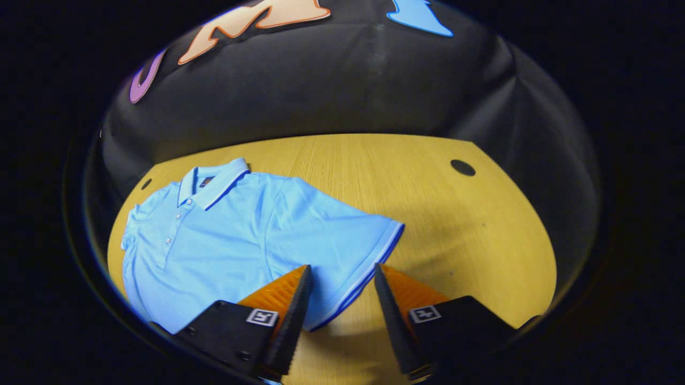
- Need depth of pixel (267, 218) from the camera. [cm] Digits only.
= 19.1
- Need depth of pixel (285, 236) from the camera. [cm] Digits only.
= 17.2
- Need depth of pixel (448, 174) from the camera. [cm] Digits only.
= 25.6
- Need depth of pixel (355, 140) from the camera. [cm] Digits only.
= 33.4
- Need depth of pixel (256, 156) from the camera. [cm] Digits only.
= 30.2
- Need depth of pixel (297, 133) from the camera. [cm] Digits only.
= 34.7
